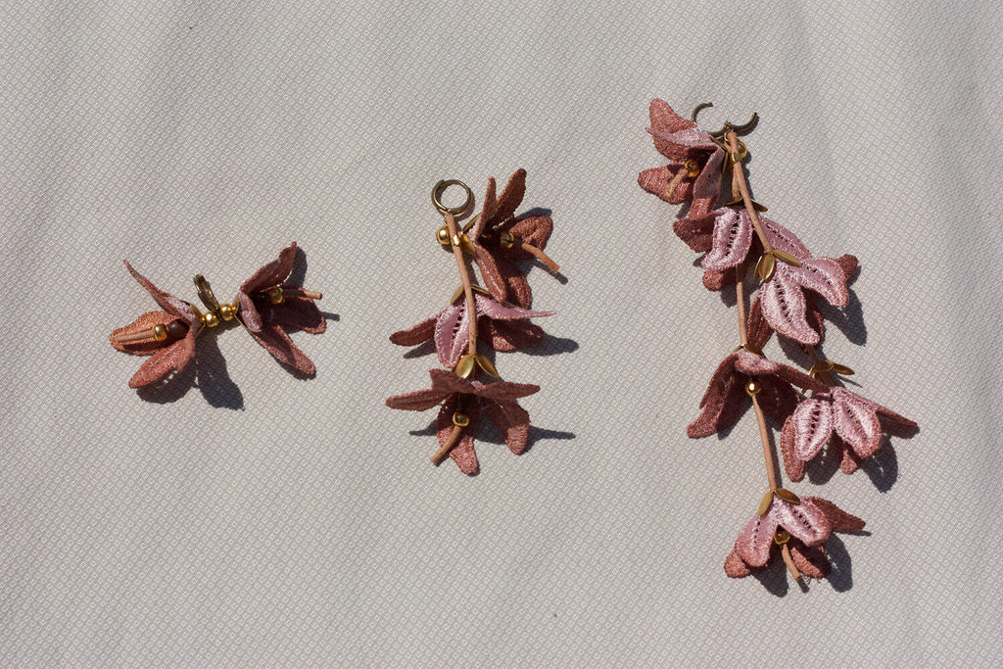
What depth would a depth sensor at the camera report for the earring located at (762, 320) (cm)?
around 39.6 centimetres

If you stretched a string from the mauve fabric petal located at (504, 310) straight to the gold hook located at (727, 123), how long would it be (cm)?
around 9.8 centimetres

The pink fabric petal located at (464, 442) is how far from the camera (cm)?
around 39.2 centimetres

